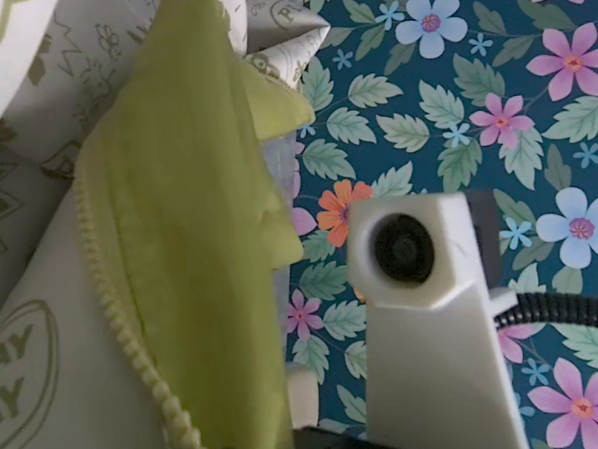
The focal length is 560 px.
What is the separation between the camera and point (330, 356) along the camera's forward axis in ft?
2.55

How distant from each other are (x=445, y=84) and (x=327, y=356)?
37.4 centimetres

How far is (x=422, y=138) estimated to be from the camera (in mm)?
771

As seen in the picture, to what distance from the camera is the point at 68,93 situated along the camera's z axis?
18.8cm

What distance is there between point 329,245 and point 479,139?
23.2 cm

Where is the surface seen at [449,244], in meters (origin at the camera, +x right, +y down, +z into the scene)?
(0.040, 0.005, 0.165)

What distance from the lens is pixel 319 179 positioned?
80.0 cm

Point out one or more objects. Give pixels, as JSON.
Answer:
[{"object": "zipper", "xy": [127, 318]}]

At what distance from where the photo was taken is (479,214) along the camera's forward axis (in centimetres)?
17.9

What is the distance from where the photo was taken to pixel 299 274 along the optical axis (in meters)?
0.79

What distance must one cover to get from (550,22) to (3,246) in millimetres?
733

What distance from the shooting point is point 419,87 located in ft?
2.55

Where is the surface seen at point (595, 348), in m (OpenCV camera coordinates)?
(0.326, 0.126, 0.705)

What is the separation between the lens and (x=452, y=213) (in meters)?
0.17
